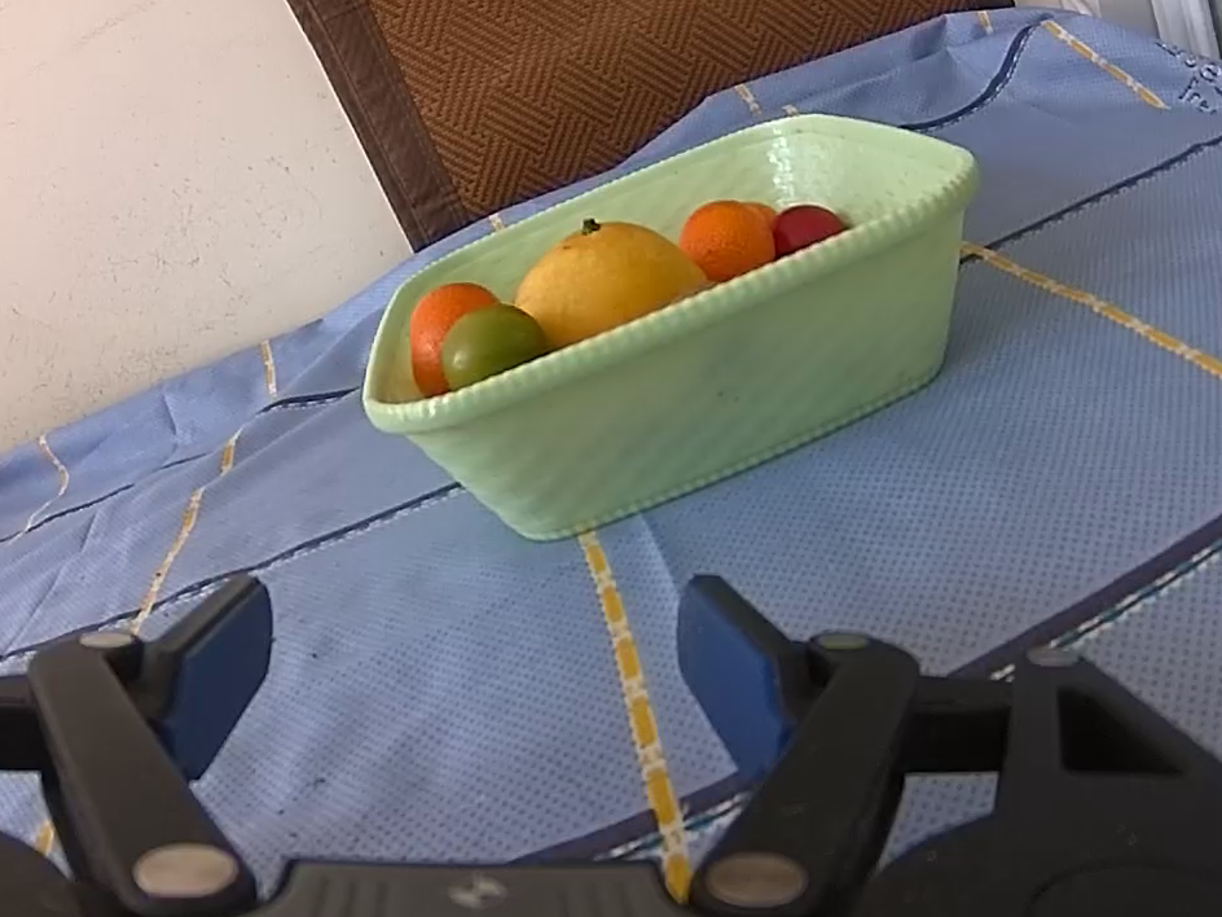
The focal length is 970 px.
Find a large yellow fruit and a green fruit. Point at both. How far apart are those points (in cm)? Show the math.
Large yellow fruit: at (610, 275), depth ≈ 25.7 cm
Green fruit: at (495, 338), depth ≈ 24.6 cm
Difference across the image ≈ 3.6 cm
Depth difference = 25.7 − 24.6 = 1.1 cm
Distance = √(difference across the image² + depth difference²) = √(3.6² + 1.1²) = 3.8 cm
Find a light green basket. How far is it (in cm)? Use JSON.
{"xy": [638, 415], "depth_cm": 22.4}
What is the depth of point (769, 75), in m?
0.488
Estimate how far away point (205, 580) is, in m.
0.318
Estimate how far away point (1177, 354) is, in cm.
18.9
